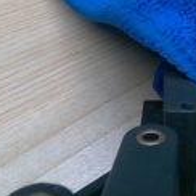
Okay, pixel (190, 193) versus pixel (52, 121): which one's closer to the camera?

Pixel (190, 193)

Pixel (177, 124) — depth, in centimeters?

7.7 cm

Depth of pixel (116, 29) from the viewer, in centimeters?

14.6 cm

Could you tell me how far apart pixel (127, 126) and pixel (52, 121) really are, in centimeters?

2.8 cm

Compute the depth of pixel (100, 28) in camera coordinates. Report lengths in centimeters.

14.8 cm

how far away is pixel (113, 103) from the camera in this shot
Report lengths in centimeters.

13.5 cm

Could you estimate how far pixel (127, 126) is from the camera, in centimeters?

13.0 cm

